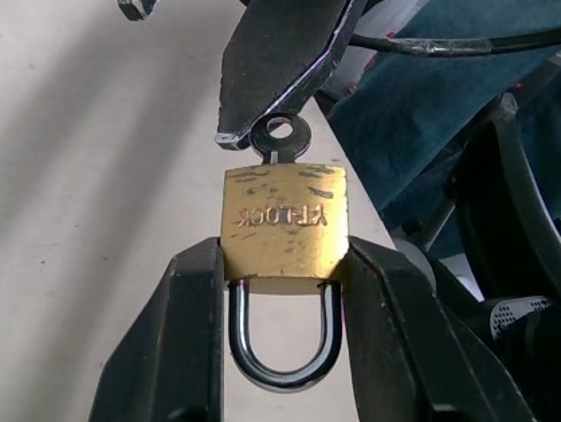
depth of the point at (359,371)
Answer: I'd say 8.6 centimeters.
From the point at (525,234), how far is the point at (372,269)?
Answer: The distance is about 39.3 centimeters.
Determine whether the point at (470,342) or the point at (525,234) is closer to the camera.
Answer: The point at (470,342) is nearer.
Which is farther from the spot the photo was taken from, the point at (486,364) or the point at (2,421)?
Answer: the point at (2,421)
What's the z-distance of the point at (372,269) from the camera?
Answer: The camera is 8.4 centimeters from the point at (372,269).
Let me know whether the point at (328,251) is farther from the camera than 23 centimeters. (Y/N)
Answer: N
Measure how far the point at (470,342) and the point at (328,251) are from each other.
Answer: That's roughly 2.9 centimeters.
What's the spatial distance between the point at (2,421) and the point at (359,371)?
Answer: It's about 9.9 centimeters.
